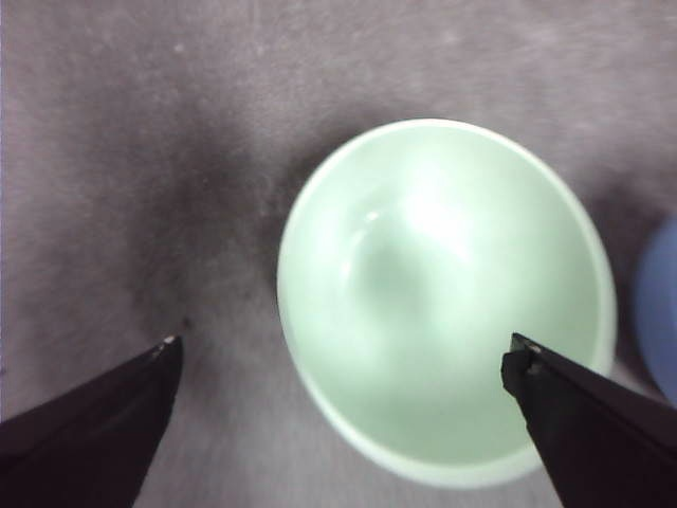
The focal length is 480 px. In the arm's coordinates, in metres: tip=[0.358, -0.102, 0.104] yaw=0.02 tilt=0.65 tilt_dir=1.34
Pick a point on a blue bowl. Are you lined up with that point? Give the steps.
Blue bowl: at (657, 275)
Spot straight below the gripper: (322, 361)
Gap right in the picture ≈ 0.162 m
Gap up in the picture ≈ 0.042 m
Picture right, in the arm's axes = (cos(yaw), sin(yaw)) = (cos(0.02), sin(0.02)) = (1.000, 0.020)
Picture up, in the arm's axes = (-sin(yaw), cos(yaw)) = (-0.020, 1.000)
Move = gap right · picture right + gap up · picture up = 0.162 · (1.000, 0.020) + 0.042 · (-0.020, 1.000) = (0.161, 0.045) m
Target = tip + move = (0.358, -0.102) + (0.161, 0.045) = (0.519, -0.057) m
Distance to move = √(0.161² + 0.045²) = 0.167 m
Lined up (within 0.02 m)? 0.167 ≥ 0.02, so no
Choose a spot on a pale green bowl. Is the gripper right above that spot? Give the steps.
Pale green bowl: at (436, 242)
Spot straight below the gripper: (322, 361)
Gap right in the picture ≈ 0.062 m
Gap up in the picture ≈ 0.061 m
Picture right, in the arm's axes = (cos(yaw), sin(yaw)) = (cos(0.02), sin(0.02)) = (1.000, 0.020)
Picture up, in the arm's axes = (-sin(yaw), cos(yaw)) = (-0.020, 1.000)
Move = gap right · picture right + gap up · picture up = 0.062 · (1.000, 0.020) + 0.061 · (-0.020, 1.000) = (0.061, 0.062) m
Target = tip + move = (0.358, -0.102) + (0.061, 0.062) = (0.419, -0.040) m
Distance to move = √(0.061² + 0.062²) = 0.087 m
Lined up (within 0.02 m)? 0.087 ≥ 0.02, so no
